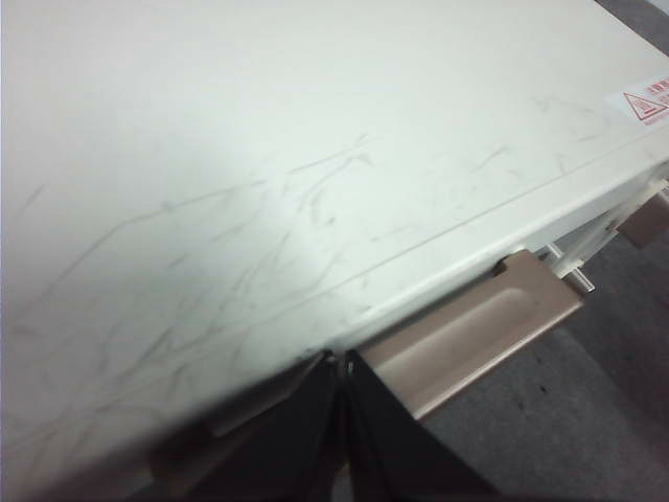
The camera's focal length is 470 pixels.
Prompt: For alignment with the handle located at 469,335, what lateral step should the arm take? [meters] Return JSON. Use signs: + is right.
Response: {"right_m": 0.040}

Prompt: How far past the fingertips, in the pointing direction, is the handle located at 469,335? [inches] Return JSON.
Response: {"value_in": 0.6}

